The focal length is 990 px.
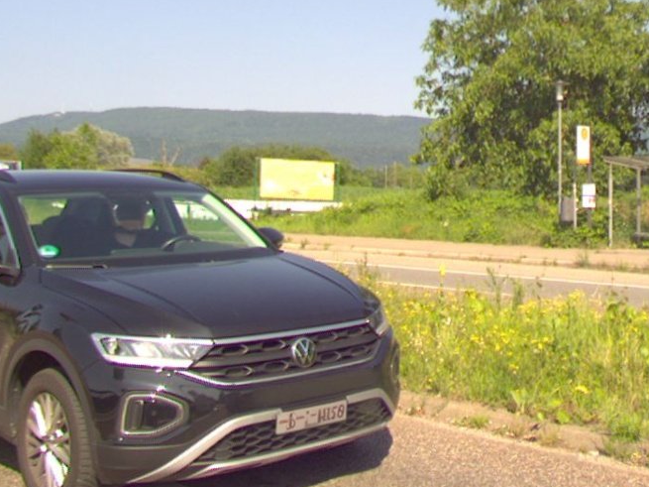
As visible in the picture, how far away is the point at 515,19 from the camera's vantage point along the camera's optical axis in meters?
35.3

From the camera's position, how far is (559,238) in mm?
27123

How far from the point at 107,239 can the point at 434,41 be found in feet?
110

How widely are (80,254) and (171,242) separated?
0.57 meters

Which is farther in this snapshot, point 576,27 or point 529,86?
point 529,86

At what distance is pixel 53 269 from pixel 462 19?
1295 inches

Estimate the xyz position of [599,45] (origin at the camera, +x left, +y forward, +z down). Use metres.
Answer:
(-9.42, 32.42, -6.54)

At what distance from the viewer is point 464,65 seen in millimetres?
36919

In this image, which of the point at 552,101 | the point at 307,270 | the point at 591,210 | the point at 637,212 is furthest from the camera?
the point at 552,101

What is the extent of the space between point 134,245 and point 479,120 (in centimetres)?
2738

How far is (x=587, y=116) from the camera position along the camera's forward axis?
31.5 meters

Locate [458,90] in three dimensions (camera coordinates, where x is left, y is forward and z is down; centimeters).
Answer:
(-527, 3797, -576)

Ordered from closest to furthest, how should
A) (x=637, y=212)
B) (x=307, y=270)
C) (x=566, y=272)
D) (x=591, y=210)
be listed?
(x=307, y=270), (x=566, y=272), (x=591, y=210), (x=637, y=212)

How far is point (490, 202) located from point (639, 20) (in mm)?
10230

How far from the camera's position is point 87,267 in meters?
6.41

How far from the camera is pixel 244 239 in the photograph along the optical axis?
244 inches

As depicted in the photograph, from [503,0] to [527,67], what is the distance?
2.92 metres

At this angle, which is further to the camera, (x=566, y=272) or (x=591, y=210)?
(x=591, y=210)

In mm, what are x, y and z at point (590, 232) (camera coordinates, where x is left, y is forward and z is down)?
(-7393, 26691, -263)

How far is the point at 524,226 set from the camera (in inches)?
1133

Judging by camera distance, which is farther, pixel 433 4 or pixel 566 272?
pixel 433 4

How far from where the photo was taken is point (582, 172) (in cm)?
3198

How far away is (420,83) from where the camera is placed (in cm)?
3764
